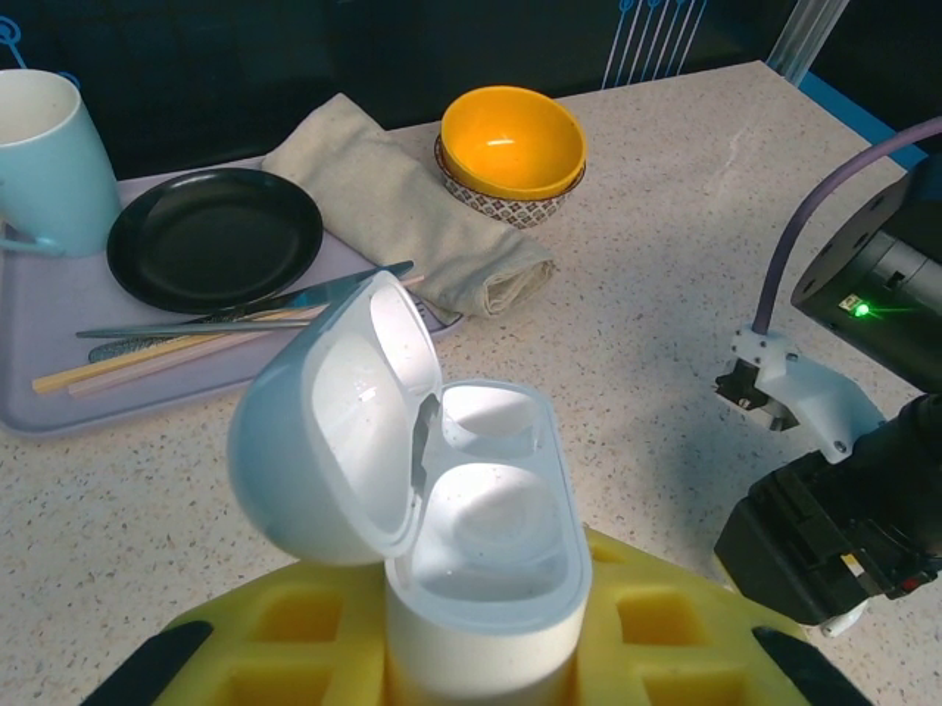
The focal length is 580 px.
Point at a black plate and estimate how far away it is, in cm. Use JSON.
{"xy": [214, 236], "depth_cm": 42.9}
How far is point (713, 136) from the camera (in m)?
0.599
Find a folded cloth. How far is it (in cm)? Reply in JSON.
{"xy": [398, 206], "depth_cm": 44.7}
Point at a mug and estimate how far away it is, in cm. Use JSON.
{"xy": [53, 162], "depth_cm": 35.3}
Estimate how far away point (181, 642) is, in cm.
6.2
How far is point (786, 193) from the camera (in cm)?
55.3
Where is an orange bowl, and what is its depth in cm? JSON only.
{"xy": [515, 143], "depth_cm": 47.4}
